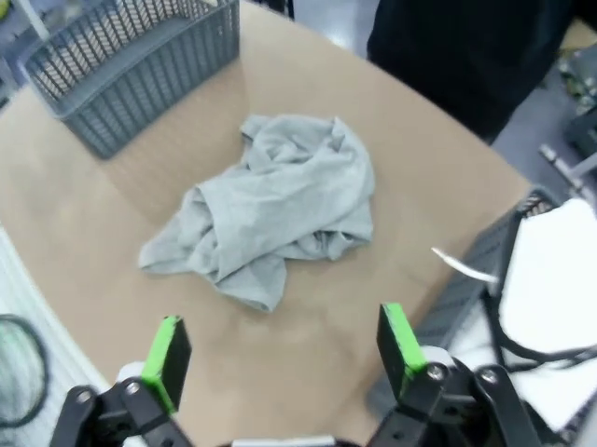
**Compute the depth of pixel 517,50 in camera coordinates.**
The camera is 39.6 centimeters from pixel 517,50.

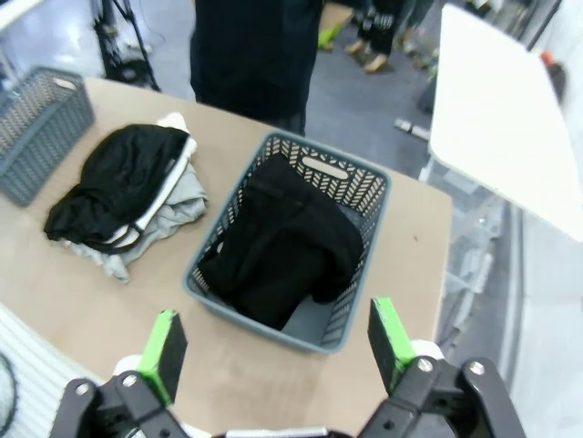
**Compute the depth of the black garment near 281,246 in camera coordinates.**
The camera is 43.6 centimeters from the black garment near 281,246.

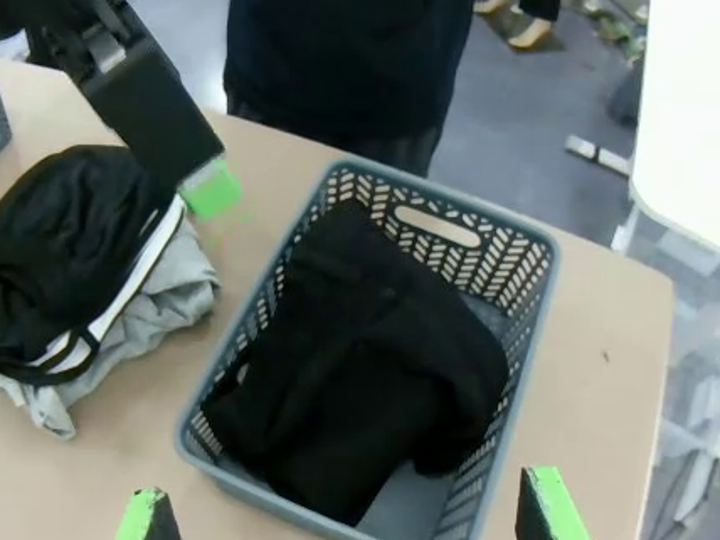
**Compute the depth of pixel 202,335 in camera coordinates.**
The camera is 57.7 centimeters from pixel 202,335.

